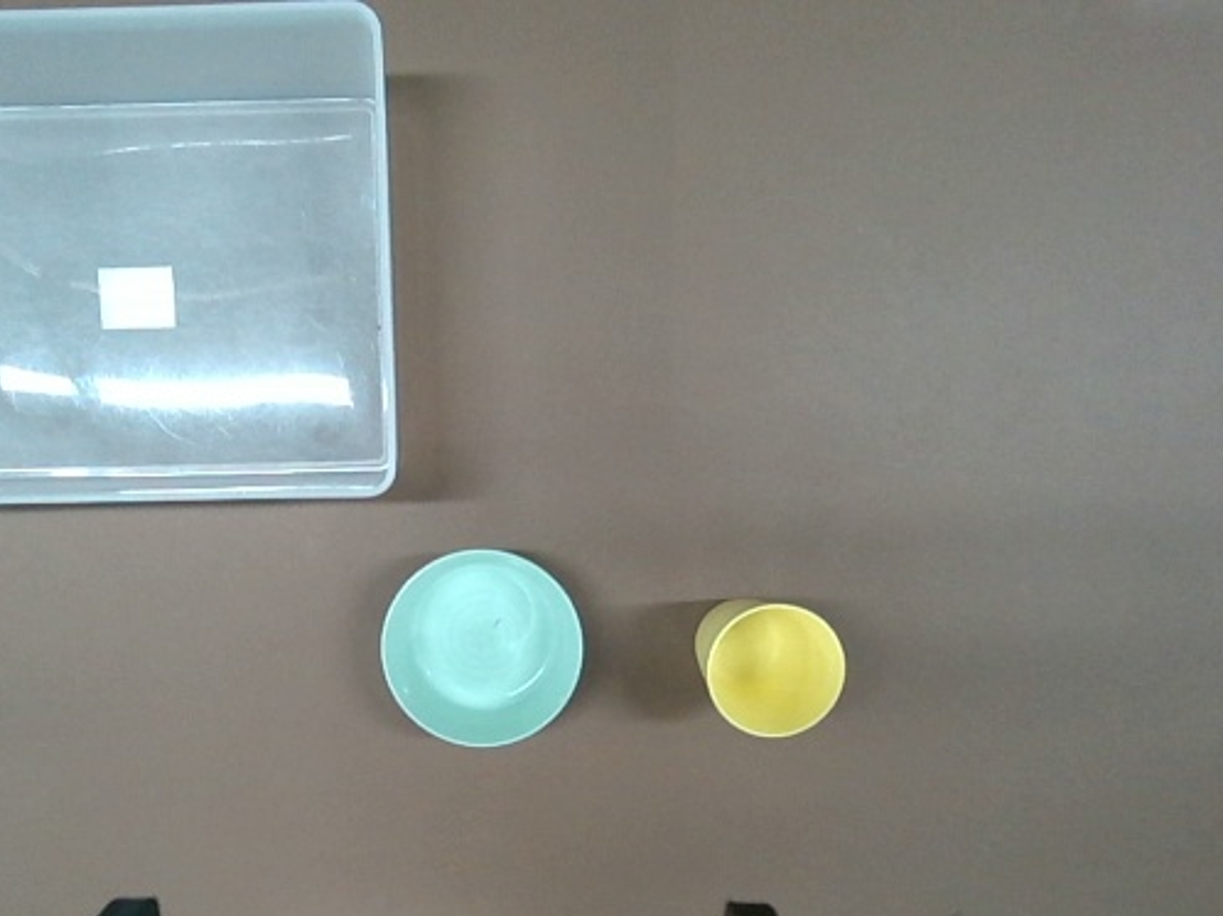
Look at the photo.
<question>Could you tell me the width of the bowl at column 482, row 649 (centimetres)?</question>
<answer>12.3 cm</answer>
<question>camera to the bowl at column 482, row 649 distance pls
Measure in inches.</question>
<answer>24.0 in</answer>
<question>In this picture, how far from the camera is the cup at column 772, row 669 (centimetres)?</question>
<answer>59.1 cm</answer>
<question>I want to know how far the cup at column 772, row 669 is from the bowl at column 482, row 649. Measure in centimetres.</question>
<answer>18.2 cm</answer>
